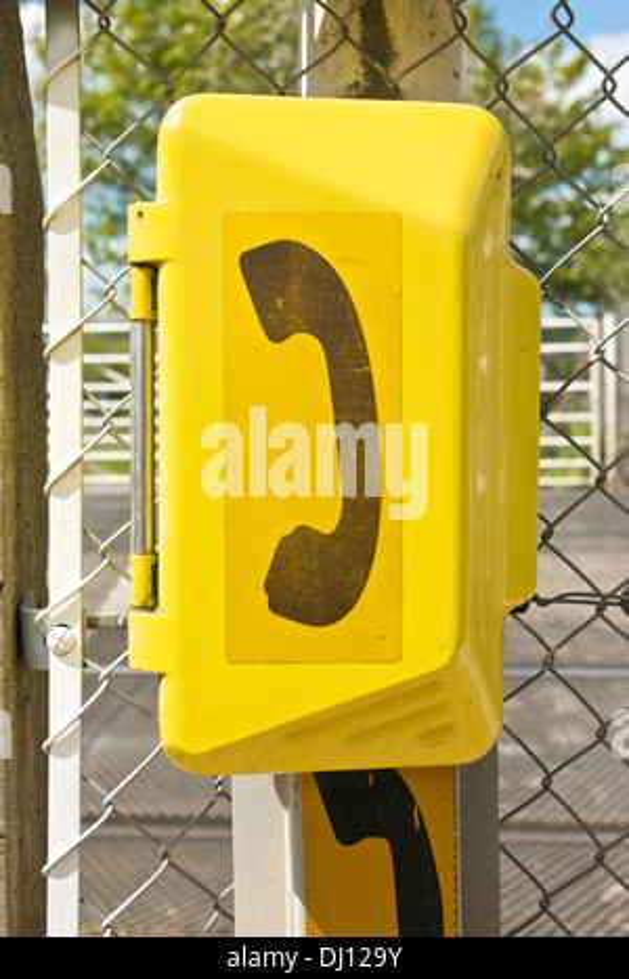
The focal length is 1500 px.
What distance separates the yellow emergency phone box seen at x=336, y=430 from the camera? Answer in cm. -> 77.1cm.
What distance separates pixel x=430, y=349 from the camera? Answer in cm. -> 76.6cm.
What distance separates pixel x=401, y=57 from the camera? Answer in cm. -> 86.3cm.
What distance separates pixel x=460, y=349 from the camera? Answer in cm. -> 76.7cm.
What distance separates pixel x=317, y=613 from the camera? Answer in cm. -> 77.4cm.
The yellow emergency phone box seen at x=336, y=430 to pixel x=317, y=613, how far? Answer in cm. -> Around 9.5cm, point to point.
